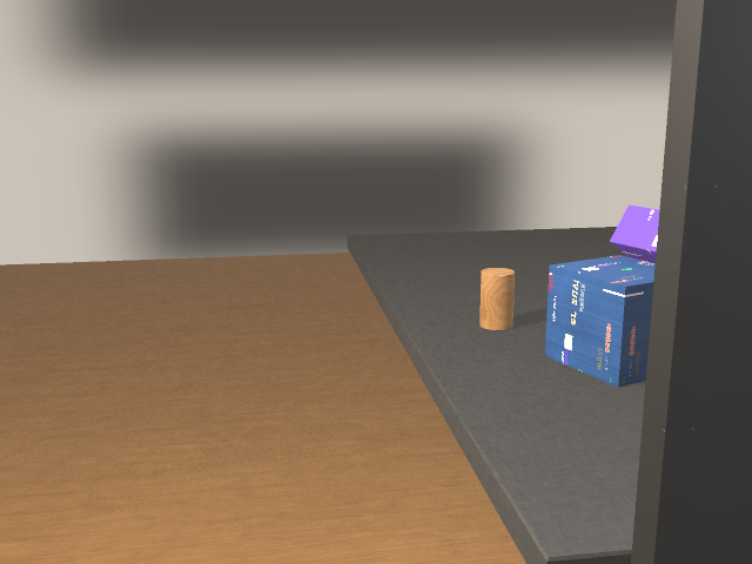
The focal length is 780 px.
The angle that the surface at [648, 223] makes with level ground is 57°.
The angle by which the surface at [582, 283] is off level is 90°.
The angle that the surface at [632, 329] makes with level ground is 90°.
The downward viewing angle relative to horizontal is 14°.
